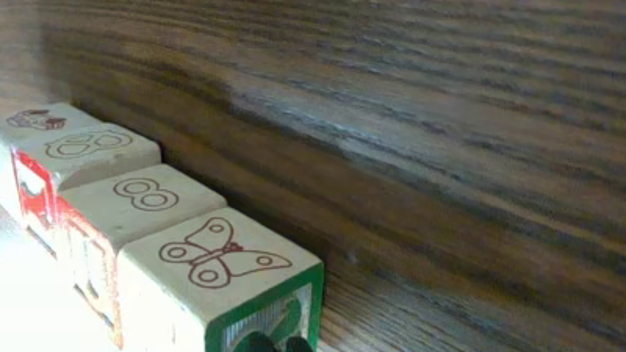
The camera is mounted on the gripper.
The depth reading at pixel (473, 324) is 9 cm.
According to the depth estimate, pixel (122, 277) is 10 cm from the camera.
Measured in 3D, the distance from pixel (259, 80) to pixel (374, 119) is 3 cm.
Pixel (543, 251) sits 8 cm from the camera.
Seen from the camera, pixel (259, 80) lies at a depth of 11 cm.
